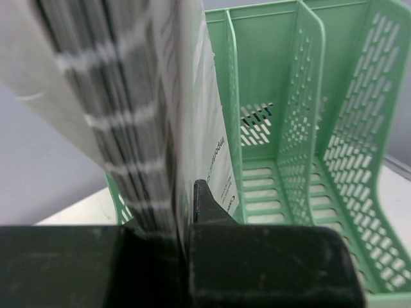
Input: am i right that the rack at (309, 161) is further from camera than the booklet at (129, 96)
Output: Yes
Input: Is it pixel (88, 195) or pixel (44, 133) that's closer to the camera?
Output: Pixel (44, 133)
Input: Which is at less depth: pixel (349, 91) or pixel (55, 156)?
Output: Pixel (349, 91)
Input: dist the rack at (309, 161) to pixel (293, 138)?
Output: Approx. 0.062 m
Input: Distance of pixel (293, 138) from the lens?
Output: Approx. 0.350 m
